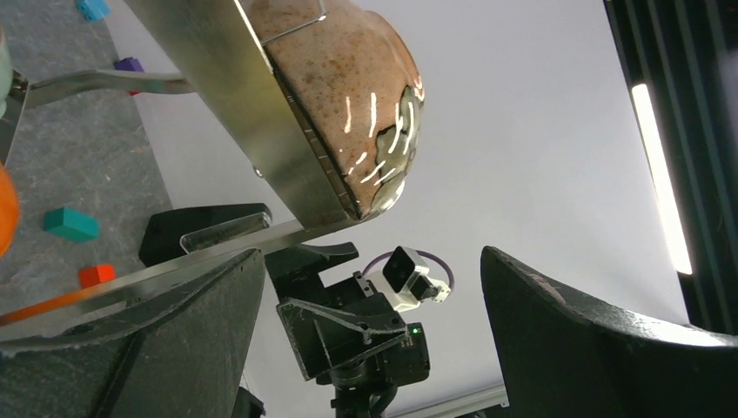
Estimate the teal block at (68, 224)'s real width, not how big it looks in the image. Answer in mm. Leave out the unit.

35

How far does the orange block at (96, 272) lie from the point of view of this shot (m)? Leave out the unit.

0.466

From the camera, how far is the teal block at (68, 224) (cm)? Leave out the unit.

44.4

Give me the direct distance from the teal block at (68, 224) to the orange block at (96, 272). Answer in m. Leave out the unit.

0.067

